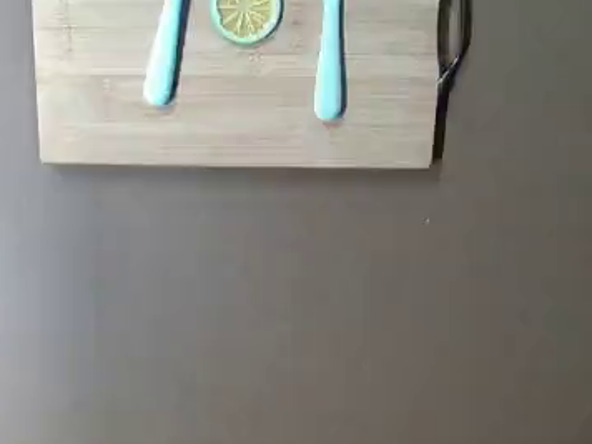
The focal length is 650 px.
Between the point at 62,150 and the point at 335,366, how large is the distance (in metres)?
0.312

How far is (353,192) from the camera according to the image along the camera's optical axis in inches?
22.62

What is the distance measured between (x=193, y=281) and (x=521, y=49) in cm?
33.9

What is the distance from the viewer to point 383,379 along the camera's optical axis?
1.983ft

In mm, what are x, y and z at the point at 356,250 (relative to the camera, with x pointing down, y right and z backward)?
(26, 52, -583)

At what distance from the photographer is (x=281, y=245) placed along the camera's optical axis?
22.71 inches

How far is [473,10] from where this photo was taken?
1.837 feet

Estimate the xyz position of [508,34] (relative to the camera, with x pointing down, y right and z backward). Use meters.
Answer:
(-0.153, 0.172, -0.565)

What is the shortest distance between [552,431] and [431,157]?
0.292 metres

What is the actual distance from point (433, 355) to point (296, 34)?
310 mm

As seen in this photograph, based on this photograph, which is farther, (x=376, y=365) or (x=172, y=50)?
(x=376, y=365)

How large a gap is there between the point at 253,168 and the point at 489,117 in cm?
20.4

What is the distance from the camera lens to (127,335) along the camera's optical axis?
22.77 inches

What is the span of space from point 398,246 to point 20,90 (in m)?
0.355

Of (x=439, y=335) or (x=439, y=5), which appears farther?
(x=439, y=335)

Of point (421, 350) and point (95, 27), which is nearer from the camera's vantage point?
point (95, 27)

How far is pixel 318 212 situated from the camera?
1.887 feet

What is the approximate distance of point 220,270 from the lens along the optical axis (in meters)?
0.576

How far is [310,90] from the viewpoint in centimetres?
54.9

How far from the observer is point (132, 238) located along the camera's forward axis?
0.565 metres

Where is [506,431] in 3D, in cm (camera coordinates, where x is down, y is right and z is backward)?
(20.1, 20.0, -62.3)
